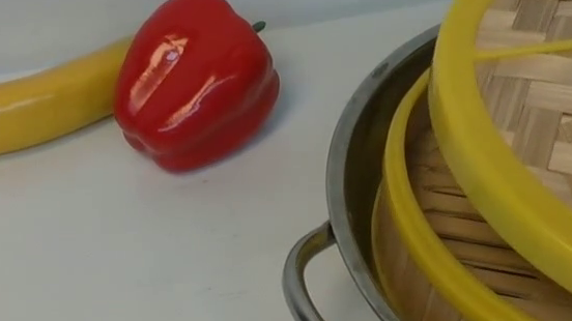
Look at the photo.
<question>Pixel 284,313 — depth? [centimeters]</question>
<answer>44.4</answer>
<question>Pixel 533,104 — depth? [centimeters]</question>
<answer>35.5</answer>
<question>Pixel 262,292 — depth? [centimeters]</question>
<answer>45.3</answer>
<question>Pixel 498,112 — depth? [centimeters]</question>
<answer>35.2</answer>
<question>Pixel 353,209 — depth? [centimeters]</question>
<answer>40.2</answer>
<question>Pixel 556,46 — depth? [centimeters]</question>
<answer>37.1</answer>
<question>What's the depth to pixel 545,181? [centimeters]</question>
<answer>33.0</answer>
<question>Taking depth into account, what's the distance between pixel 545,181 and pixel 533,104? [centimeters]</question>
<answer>3.8</answer>
